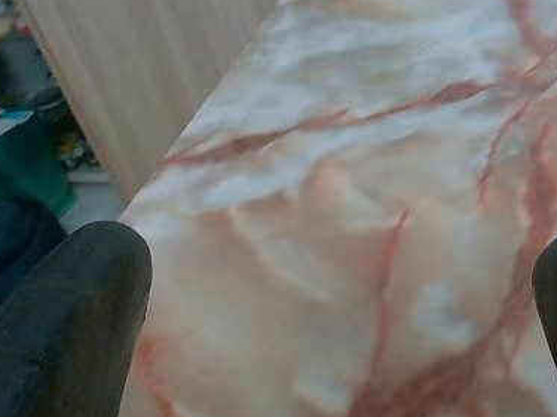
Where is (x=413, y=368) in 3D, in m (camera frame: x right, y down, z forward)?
(0.033, 0.039, 0.144)

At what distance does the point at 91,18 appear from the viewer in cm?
106.7

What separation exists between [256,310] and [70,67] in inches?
43.09

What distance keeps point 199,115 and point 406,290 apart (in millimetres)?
149

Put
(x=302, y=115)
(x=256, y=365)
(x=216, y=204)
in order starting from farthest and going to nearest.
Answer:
(x=302, y=115) > (x=216, y=204) > (x=256, y=365)

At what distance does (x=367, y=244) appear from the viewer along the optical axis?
183mm

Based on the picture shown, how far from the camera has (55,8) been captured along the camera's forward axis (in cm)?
107.4

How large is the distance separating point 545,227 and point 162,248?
12.2cm

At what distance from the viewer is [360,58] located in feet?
0.942

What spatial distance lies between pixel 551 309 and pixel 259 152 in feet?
0.529

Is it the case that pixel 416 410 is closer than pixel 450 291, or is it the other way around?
pixel 416 410

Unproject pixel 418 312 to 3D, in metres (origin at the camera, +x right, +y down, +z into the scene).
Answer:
(0.037, 0.028, 0.157)

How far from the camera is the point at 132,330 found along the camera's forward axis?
0.313 ft

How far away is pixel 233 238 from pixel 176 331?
0.134 ft

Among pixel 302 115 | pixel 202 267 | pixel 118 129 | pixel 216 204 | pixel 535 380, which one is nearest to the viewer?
pixel 535 380

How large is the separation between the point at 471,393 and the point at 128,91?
110.0 cm

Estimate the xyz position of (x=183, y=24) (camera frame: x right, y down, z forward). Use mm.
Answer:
(-159, -308, 1022)

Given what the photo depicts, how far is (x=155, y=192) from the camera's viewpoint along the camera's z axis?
9.23 inches

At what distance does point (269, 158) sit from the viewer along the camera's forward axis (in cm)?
23.5

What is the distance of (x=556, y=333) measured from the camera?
9.1 cm

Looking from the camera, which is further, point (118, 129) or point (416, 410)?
point (118, 129)

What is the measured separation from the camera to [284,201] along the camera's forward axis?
21.1cm

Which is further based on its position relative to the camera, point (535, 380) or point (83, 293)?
point (535, 380)
